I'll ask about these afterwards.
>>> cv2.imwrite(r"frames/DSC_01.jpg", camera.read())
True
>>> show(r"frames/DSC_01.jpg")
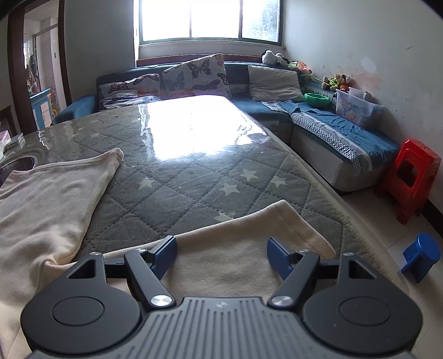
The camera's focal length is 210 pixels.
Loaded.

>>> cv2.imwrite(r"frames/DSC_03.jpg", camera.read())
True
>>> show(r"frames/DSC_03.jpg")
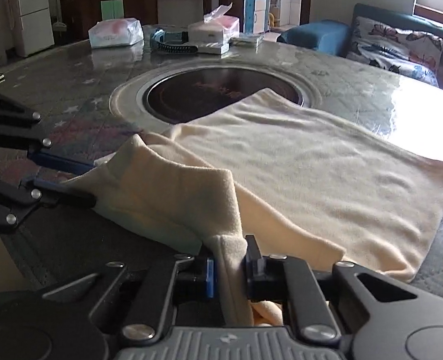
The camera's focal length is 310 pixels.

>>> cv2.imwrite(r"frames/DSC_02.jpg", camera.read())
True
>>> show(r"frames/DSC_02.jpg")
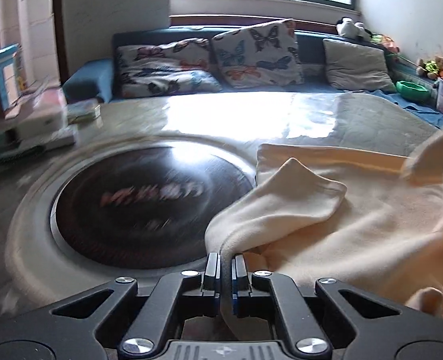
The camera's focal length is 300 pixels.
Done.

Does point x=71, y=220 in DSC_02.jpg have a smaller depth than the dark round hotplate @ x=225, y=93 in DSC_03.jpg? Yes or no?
yes
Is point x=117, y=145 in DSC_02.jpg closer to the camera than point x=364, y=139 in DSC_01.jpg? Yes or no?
yes
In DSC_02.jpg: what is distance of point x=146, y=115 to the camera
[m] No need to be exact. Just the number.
0.5
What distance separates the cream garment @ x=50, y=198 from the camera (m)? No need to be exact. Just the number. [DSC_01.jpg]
0.2
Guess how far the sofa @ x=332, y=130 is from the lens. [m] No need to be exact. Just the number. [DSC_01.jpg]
1.3
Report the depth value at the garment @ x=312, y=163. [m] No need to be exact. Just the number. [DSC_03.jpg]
0.3
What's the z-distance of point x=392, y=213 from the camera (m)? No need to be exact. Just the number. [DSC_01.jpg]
1.2
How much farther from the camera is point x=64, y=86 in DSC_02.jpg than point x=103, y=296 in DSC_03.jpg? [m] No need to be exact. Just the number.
1.1
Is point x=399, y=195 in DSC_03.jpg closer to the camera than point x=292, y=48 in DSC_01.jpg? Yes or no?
yes
